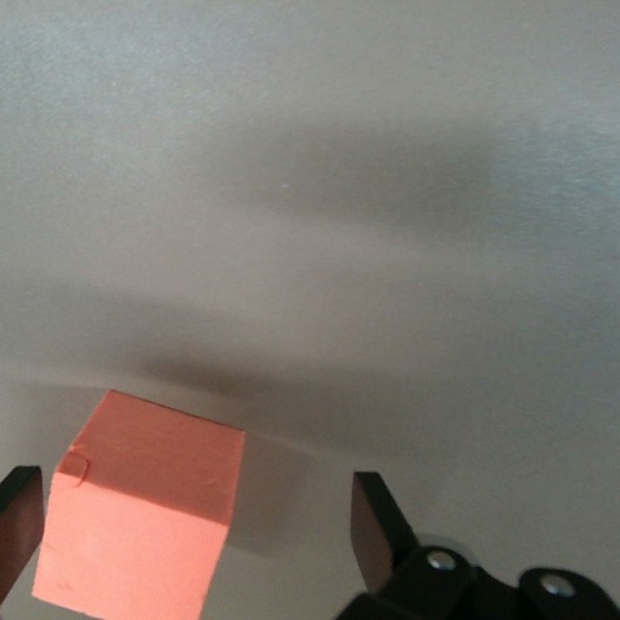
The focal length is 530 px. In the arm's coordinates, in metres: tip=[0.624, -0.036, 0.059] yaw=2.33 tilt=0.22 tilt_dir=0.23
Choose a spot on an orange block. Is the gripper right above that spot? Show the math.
Orange block: at (143, 483)
Where the gripper would land: (223, 403)
Error right in the picture ≈ -0.022 m
Error up in the picture ≈ -0.007 m
Picture right, in the arm's axes = (cos(yaw), sin(yaw)) = (cos(2.33), sin(2.33)) = (-0.688, 0.725)
Picture up, in the arm's axes = (-sin(yaw), cos(yaw)) = (-0.725, -0.688)
Move = error right × picture right + error up × picture up = -0.022 × (-0.688, 0.725) + (-0.007) × (-0.725, -0.688) = (0.020, -0.011) m
New position = tip + move = (0.624, -0.036) + (0.020, -0.011) = (0.644, -0.047) m
Length of the move = √(0.020² + (-0.011)²) = 0.023 m
Lined up (within 0.02 m)? 0.023 ≥ 0.02, so no
